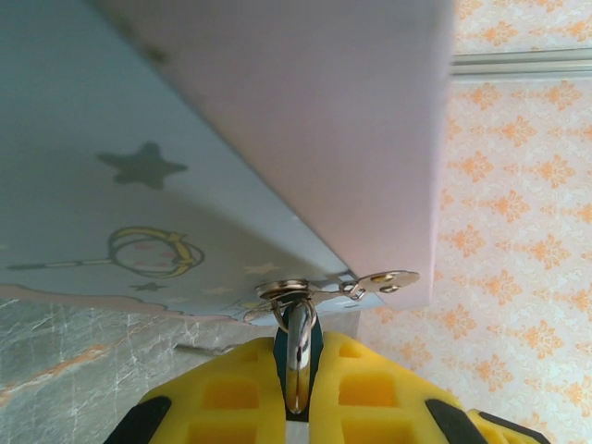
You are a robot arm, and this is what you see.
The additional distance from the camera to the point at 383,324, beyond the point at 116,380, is 51.4 centimetres.
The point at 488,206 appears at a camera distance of 65.0 centimetres.
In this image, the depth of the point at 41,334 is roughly 11.9 centimetres.
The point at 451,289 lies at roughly 64.1 centimetres from the camera.
